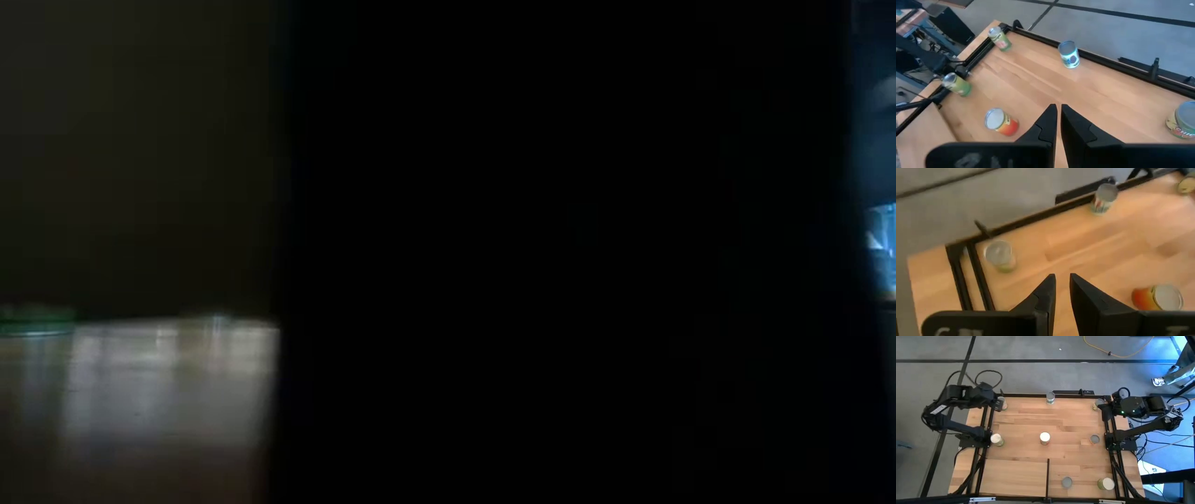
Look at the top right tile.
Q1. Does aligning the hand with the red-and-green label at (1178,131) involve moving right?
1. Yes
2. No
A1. 1

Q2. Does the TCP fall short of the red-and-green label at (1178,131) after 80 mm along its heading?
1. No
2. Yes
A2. 2

